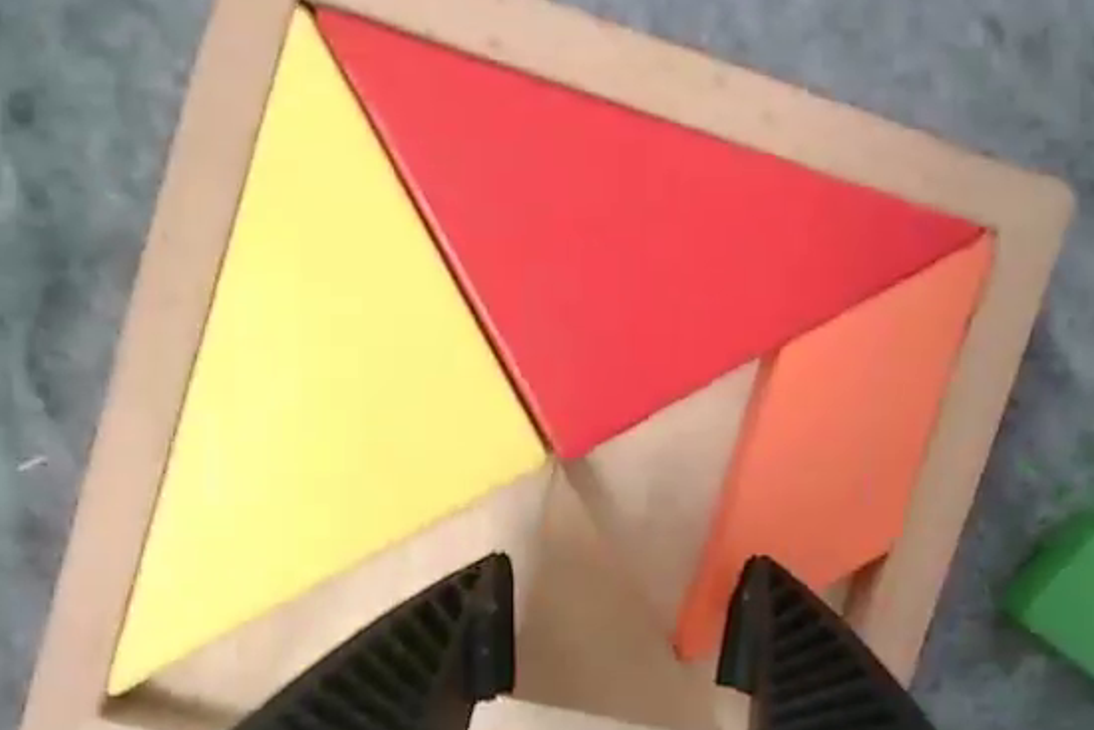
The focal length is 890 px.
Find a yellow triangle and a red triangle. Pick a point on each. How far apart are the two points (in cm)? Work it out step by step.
Yellow triangle: pixel (317, 363), depth ≈ 12.6 cm
Red triangle: pixel (613, 225), depth ≈ 12.8 cm
Offset in the image plane ≈ 4.6 cm
Depth offset = 12.8 − 12.6 = 0.2 cm
Straight-line distance = √(offset in the image plane² + depth offset²) = √(4.6² + 0.2²) = 4.6 cm
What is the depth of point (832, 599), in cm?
14.1
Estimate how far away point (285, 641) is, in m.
0.14
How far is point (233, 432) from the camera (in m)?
0.13
